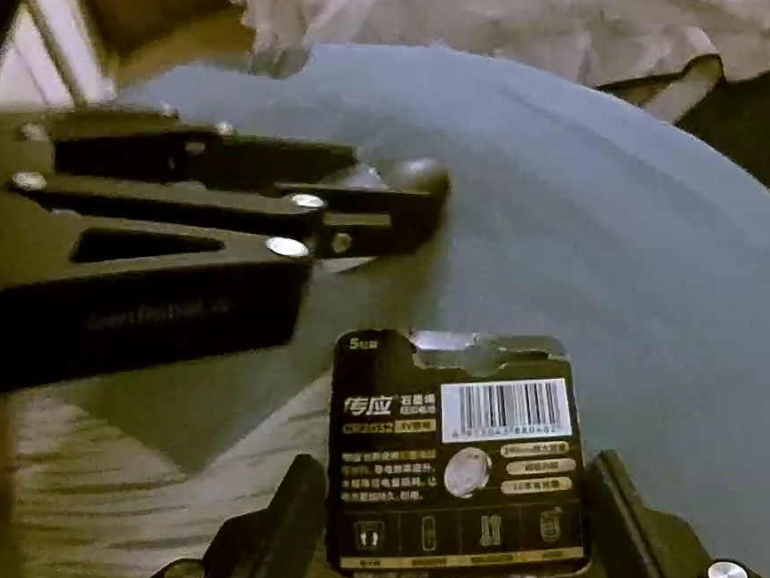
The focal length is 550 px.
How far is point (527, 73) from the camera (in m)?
0.208
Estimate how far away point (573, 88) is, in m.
0.200
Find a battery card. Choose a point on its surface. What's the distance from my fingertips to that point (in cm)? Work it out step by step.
Where the fingertips would meet: pixel (452, 488), depth: about 12.9 cm
Battery card: pixel (457, 455), depth: about 12.1 cm
Ahead = object depth - fingertip depth = 12.1 - 12.9 = -0.8 cm
Right of the fingertips: about 0.1 cm
Down from the fingertips: about -1.0 cm
Distance = sqrt(ahead^2 + right^2 + down^2) = sqrt((-0.8)^2 + 0.1^2 + (-1.0)^2) = 1.3 cm
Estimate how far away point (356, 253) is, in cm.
13.9
